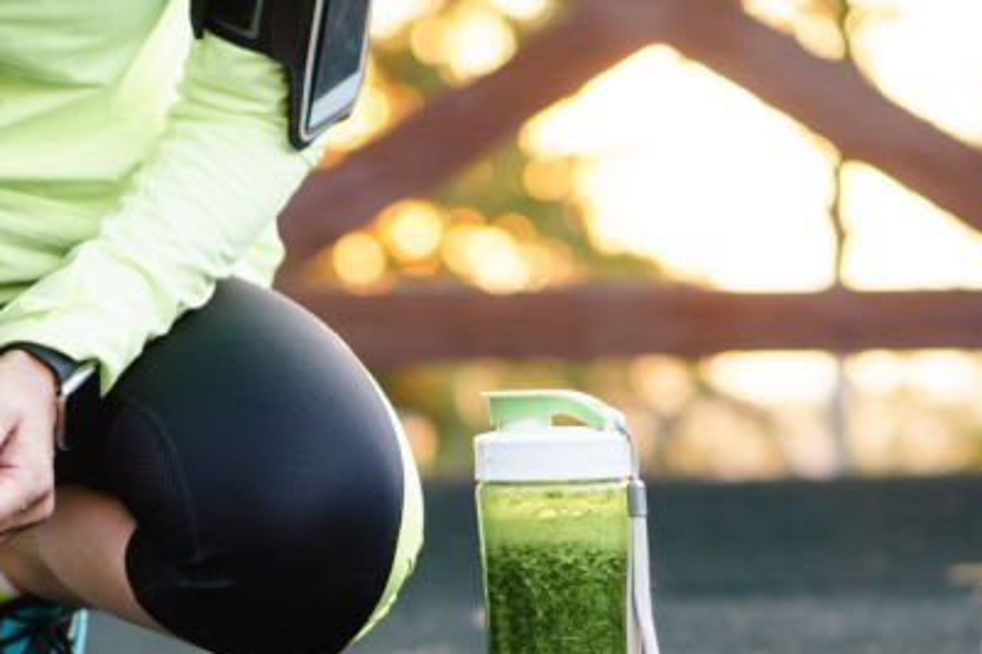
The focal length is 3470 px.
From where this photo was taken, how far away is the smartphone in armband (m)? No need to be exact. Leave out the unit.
1.7
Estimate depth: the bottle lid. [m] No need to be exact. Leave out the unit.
1.6
